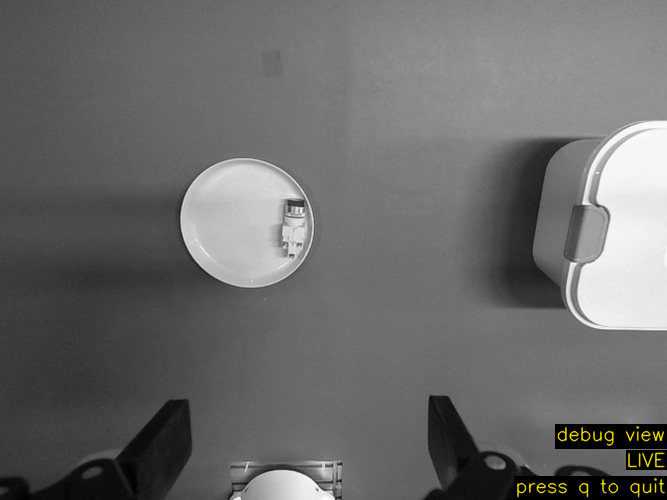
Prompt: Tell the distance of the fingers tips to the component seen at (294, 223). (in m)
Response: 0.402 m

